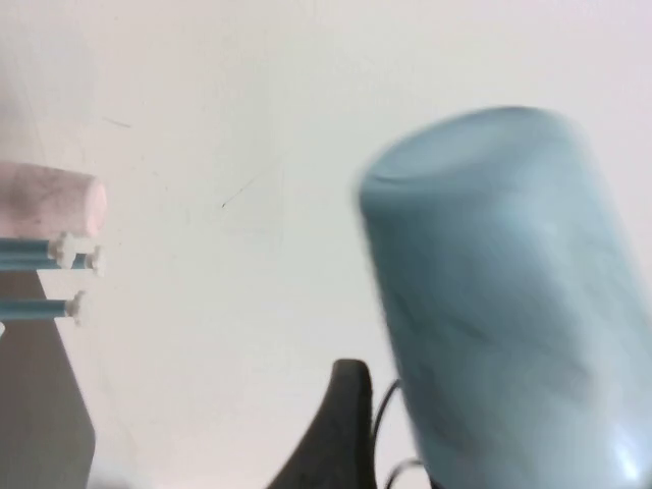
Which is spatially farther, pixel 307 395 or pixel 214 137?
pixel 307 395

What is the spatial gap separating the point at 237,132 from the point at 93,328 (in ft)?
1.248

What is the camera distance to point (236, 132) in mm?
683

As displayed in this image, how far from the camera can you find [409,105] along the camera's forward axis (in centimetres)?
66.0

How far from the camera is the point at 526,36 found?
617mm

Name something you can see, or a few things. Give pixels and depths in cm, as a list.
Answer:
- pale pink cup (51, 199): 60.1 cm

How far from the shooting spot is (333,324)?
870 mm

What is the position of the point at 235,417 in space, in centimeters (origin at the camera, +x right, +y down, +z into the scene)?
(-14.9, 27.0, 100.6)

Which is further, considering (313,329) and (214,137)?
(313,329)

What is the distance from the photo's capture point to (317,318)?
2.826ft

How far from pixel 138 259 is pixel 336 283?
0.257 meters

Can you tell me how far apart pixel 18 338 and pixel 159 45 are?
44.4 cm

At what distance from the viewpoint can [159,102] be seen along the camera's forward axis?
66.1 centimetres

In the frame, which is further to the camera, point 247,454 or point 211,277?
point 247,454

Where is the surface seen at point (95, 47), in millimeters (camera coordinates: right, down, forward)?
(-231, -202, 622)

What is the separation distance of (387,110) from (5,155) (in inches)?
16.86

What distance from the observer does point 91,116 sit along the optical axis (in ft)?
2.195

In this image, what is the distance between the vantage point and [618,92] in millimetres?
651
